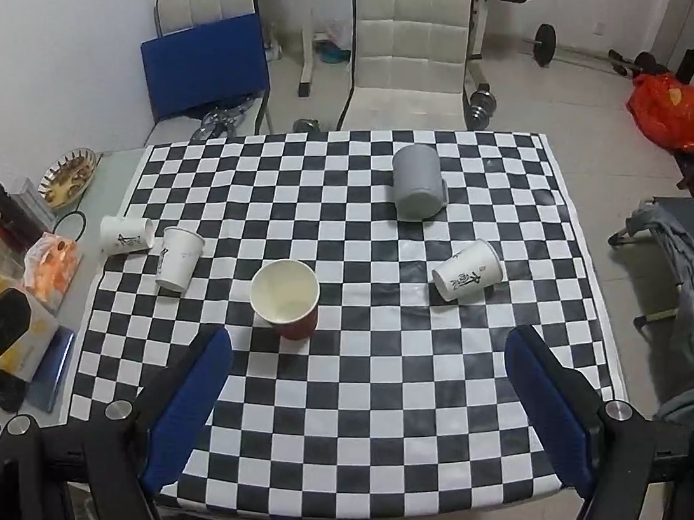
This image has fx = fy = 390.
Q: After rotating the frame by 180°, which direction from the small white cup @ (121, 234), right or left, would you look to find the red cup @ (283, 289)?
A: left
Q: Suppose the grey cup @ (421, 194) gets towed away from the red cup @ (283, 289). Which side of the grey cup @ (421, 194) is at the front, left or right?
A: right
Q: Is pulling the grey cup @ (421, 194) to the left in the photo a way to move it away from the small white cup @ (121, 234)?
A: no
